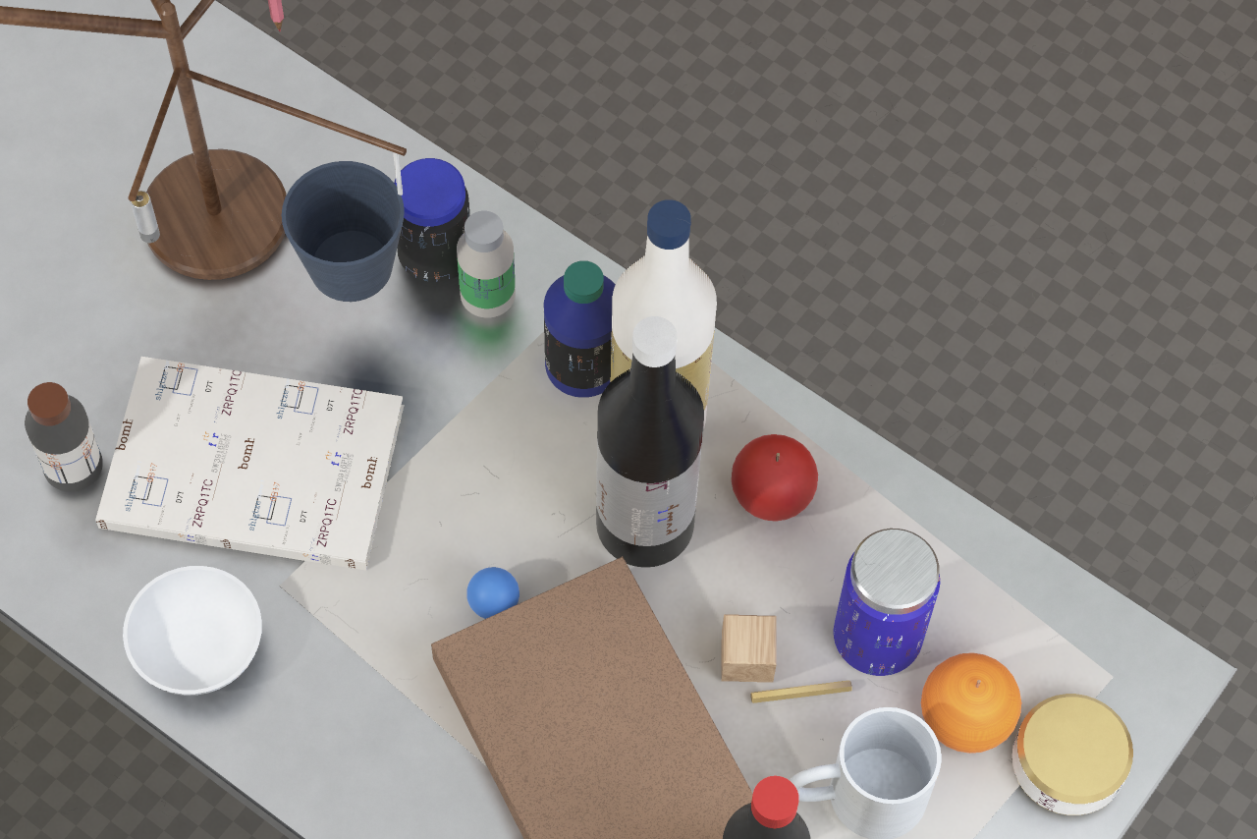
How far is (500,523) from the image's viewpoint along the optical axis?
6.745 feet

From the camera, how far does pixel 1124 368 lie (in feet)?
9.78

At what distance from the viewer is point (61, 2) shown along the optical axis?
7.450 ft

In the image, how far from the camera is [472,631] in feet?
6.50

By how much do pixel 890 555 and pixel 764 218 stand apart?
1204 millimetres

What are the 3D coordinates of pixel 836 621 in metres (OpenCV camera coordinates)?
(0.155, 0.151, 1.991)

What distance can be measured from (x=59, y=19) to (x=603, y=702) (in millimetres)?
631

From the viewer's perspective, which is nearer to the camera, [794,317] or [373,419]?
[373,419]

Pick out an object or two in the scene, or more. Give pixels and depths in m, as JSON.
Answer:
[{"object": "cup", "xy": [345, 228], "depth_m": 2.060}]

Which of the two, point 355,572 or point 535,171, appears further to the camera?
point 535,171

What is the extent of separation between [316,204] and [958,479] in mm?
1097

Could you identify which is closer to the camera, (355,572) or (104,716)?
(355,572)

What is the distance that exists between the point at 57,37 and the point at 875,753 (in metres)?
0.92

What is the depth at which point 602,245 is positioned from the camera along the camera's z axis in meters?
3.04

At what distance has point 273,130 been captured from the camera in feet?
7.27

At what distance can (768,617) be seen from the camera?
198.2 cm

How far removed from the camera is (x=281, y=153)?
2206 mm

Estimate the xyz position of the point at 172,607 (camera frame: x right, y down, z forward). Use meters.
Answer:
(-0.345, 0.142, 2.012)
